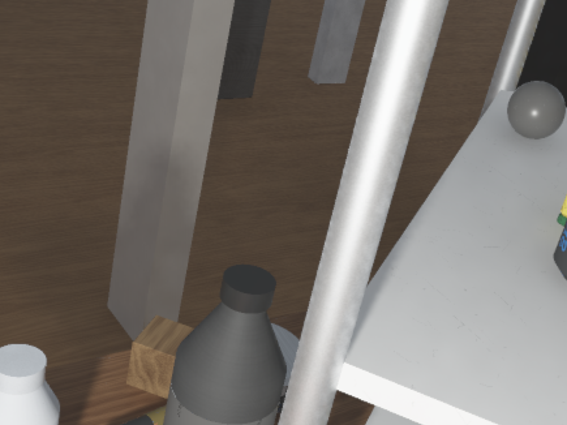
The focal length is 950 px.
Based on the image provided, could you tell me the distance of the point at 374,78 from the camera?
35.0 centimetres

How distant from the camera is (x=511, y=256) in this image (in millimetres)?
532

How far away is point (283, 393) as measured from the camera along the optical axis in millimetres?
718

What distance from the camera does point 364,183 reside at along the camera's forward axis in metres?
0.366

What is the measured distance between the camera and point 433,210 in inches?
22.17

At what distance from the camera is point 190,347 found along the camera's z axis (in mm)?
547

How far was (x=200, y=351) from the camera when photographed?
54.0cm

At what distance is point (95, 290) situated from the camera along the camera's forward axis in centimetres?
235.4

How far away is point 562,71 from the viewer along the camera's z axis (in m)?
2.229
